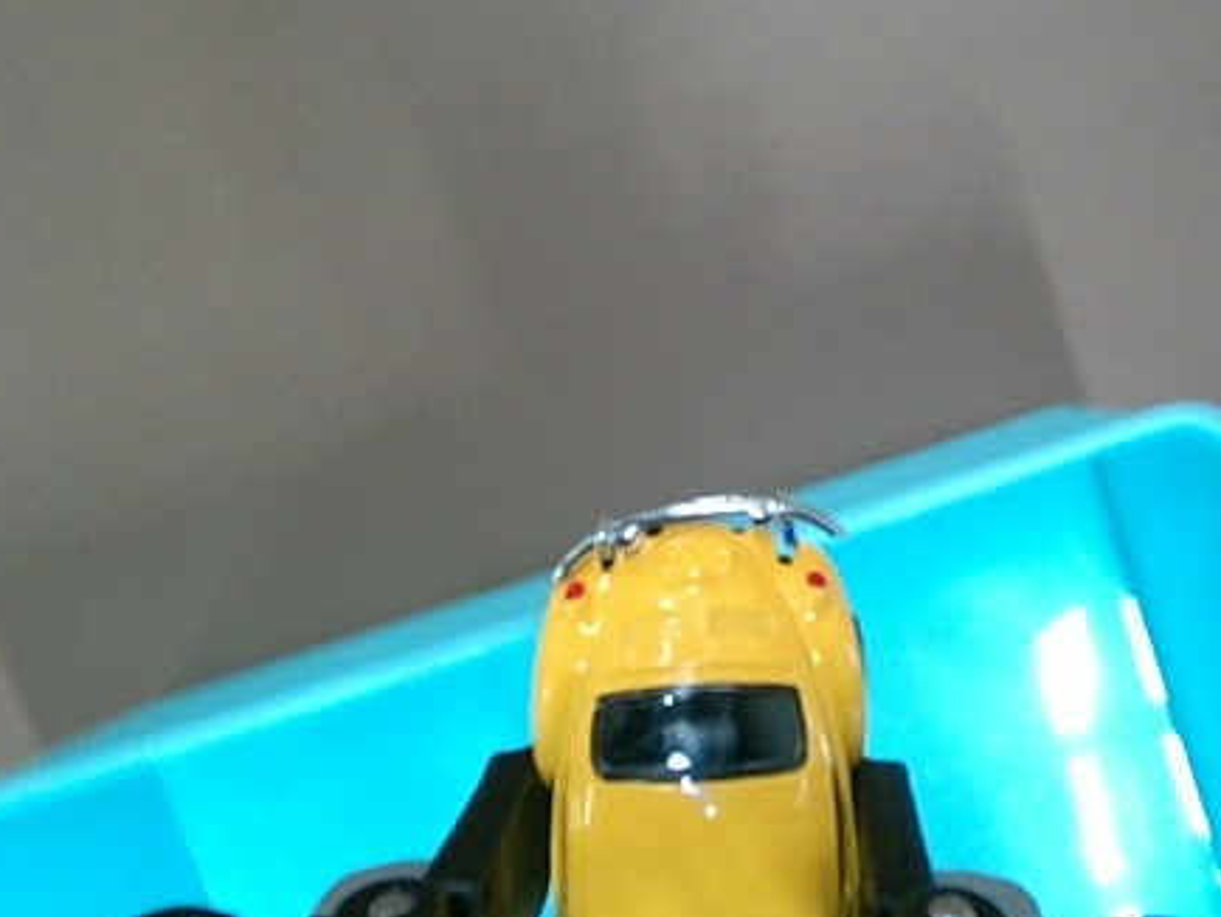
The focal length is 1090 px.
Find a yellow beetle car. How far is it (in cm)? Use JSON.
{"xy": [699, 673], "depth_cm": 14.0}
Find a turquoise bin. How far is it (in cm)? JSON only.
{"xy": [1104, 707], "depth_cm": 31.5}
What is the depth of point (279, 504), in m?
0.320
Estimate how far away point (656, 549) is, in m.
0.152
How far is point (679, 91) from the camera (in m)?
0.300
